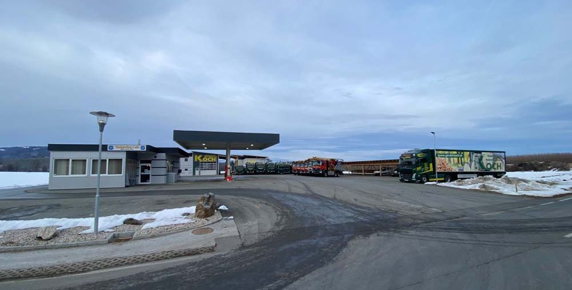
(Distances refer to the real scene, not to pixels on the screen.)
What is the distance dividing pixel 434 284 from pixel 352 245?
8.95 ft

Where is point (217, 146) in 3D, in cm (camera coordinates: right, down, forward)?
(-962, 24, 3894)

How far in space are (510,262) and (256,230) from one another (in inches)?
264

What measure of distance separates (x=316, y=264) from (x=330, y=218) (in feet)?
17.0

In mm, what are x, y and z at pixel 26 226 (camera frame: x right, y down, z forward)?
(-8915, 2811, 9586)

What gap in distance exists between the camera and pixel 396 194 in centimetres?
1870

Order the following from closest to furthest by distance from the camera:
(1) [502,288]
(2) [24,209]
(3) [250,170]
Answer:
(1) [502,288], (2) [24,209], (3) [250,170]

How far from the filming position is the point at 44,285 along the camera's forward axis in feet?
16.7

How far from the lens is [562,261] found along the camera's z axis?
5781 mm

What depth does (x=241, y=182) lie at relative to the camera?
2958 cm

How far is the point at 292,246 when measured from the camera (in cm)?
736

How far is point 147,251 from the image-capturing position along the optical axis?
7.12 meters

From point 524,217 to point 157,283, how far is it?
13533 mm

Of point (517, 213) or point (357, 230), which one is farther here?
point (517, 213)

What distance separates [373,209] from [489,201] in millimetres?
8766

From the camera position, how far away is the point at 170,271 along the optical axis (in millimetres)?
5652

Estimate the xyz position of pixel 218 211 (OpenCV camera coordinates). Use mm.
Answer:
(-3006, 2942, 12367)

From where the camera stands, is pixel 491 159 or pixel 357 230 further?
pixel 491 159

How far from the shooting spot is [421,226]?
9.45 meters

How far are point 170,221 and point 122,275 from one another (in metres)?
5.21

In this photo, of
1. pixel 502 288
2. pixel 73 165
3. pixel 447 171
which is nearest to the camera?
pixel 502 288

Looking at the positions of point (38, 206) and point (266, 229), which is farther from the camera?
point (38, 206)

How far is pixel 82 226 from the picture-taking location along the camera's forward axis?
9.88m
